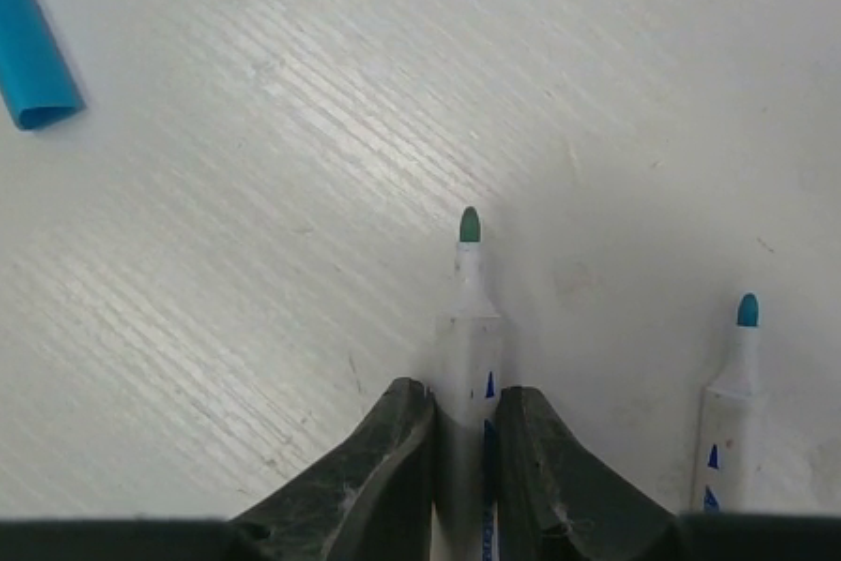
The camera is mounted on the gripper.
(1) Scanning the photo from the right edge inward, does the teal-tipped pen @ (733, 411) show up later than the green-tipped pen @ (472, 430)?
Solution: no
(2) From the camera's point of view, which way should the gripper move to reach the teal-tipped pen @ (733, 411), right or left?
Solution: right
